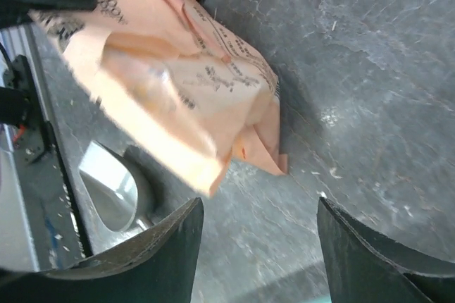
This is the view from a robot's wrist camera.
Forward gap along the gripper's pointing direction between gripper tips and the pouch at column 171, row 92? 2.5 in
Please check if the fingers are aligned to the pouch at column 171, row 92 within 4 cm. Nope
